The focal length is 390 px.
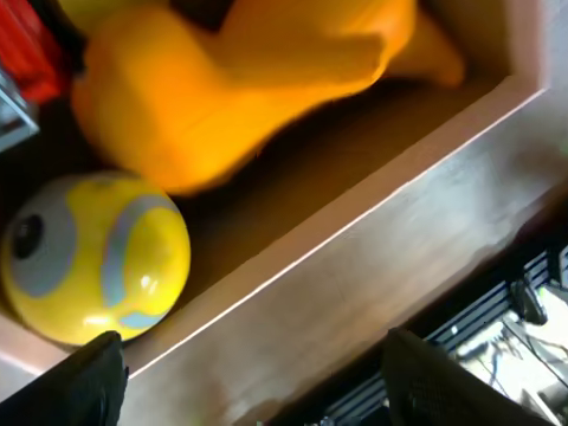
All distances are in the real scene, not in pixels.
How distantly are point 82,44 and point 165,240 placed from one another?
0.081m

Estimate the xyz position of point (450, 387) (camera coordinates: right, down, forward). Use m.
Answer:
(0.028, 0.030, 0.067)

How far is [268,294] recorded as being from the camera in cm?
27.9

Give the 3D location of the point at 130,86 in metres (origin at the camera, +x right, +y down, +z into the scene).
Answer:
(-0.048, -0.039, 0.116)

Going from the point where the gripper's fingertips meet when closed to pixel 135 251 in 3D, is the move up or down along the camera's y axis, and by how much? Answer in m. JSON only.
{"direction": "up", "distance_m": 0.023}

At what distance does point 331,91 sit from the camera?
0.115m

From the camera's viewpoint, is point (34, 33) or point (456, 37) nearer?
point (34, 33)

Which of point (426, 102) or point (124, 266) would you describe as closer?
point (124, 266)

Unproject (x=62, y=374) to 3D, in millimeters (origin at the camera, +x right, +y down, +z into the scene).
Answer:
(-41, 30, 67)

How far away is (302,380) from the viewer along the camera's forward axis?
1.160 feet

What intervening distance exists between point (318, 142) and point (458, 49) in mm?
63

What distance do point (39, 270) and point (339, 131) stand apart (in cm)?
12.5

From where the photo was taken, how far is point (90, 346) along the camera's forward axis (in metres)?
0.079

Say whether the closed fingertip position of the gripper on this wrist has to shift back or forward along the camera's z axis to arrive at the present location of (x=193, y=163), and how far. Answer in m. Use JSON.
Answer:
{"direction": "forward", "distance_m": 0.034}

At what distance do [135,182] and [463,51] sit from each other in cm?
12.8

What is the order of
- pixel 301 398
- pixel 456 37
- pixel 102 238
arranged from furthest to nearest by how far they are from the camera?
pixel 301 398, pixel 456 37, pixel 102 238

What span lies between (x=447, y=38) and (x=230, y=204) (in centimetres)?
10.8

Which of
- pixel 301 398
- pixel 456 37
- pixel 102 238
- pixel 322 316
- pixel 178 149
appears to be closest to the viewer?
pixel 102 238

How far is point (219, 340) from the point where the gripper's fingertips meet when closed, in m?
0.203

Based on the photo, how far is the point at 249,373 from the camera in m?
0.318

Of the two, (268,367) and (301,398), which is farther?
(301,398)

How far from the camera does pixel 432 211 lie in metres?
0.302

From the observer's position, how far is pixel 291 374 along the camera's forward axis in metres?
0.343

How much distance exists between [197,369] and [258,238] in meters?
0.195

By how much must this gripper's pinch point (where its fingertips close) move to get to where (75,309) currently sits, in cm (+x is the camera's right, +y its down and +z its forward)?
(-5.0, -0.7, 0.7)

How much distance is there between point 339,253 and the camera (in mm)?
286

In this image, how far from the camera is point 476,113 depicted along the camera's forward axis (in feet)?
0.449
